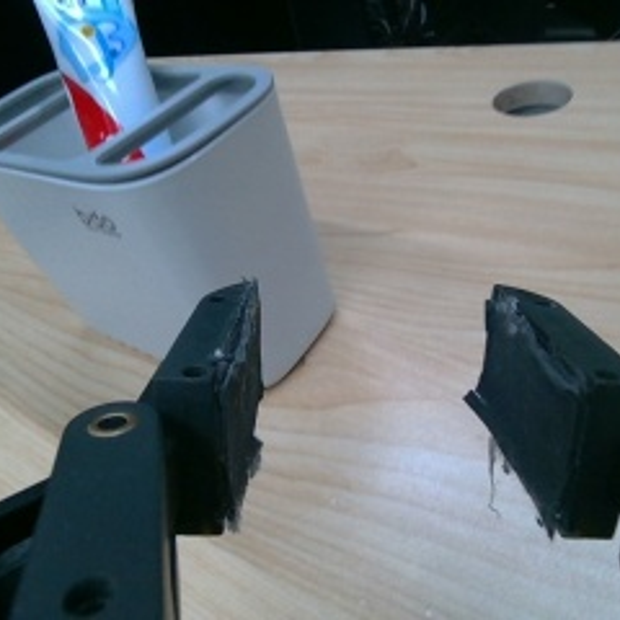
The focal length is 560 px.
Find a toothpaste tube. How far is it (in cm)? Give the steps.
Position in the image: (89, 27)
Edges: (63, 74), (141, 46)
Size in pixels = √((141 - 63)² + (74 - 46)²) = 83 px
True size ≈ 3.2 cm
Distance = focal length × true size / size in pixels = 560 × 3.2 / 83 = 21.6 cm
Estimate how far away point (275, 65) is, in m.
0.528
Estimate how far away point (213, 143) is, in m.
0.172
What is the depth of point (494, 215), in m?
0.290
